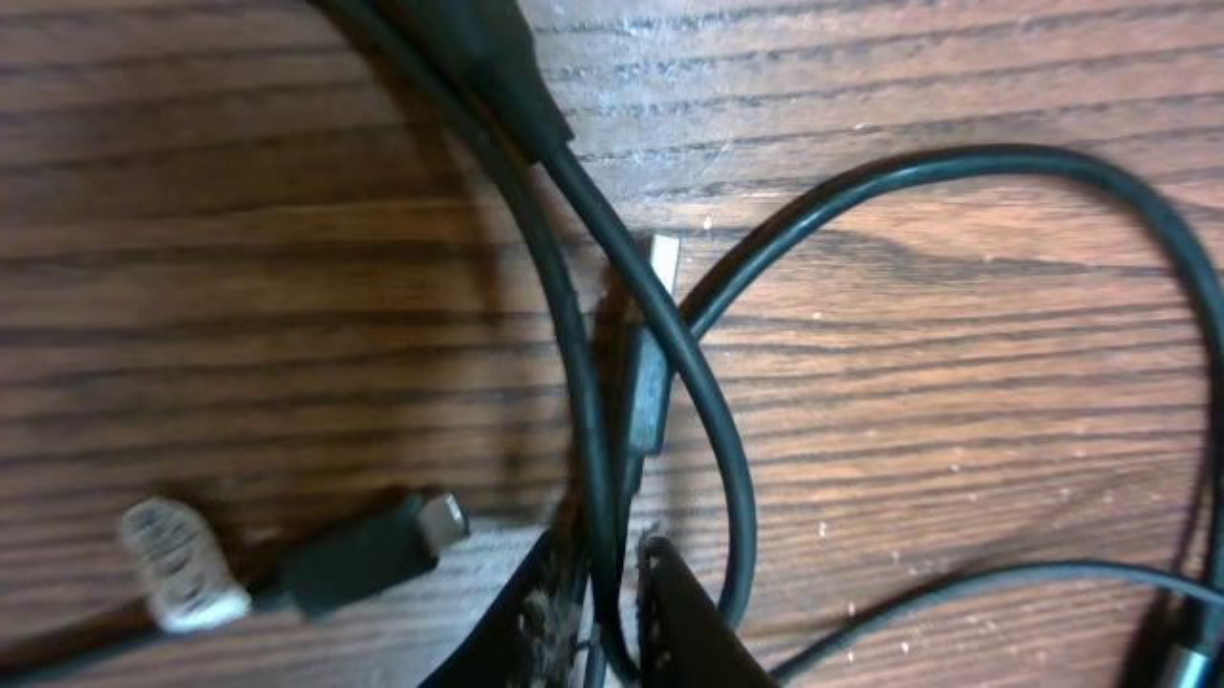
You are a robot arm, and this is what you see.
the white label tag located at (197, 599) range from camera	8.8 centimetres.
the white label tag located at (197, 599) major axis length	2.0 centimetres.
